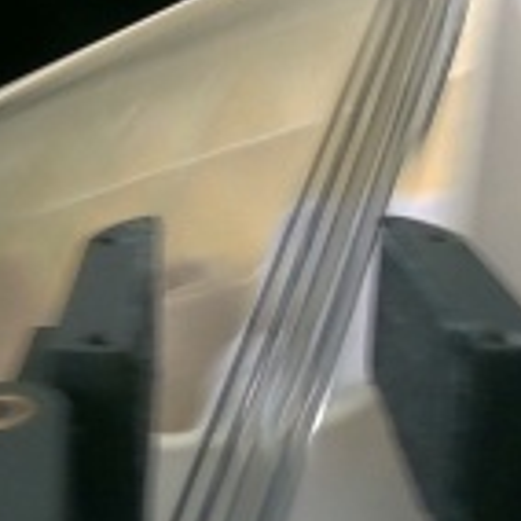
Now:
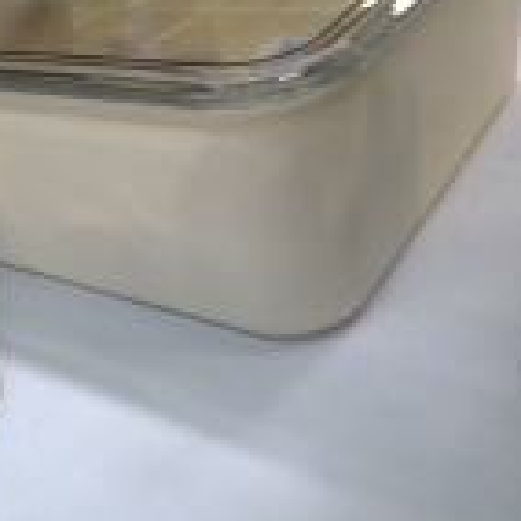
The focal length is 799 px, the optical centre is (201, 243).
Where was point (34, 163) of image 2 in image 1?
hidden
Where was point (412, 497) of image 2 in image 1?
out of view
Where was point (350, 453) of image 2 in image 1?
out of view
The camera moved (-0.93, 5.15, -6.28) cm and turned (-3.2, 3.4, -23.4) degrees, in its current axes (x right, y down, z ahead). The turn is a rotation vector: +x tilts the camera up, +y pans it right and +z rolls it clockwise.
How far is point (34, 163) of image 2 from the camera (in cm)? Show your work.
Match in image 1: hidden, so can't triangulate
Depth ≈ 23.2 cm
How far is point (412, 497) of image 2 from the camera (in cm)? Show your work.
Match in image 1: out of view, so can't triangulate
Depth ≈ 17.4 cm
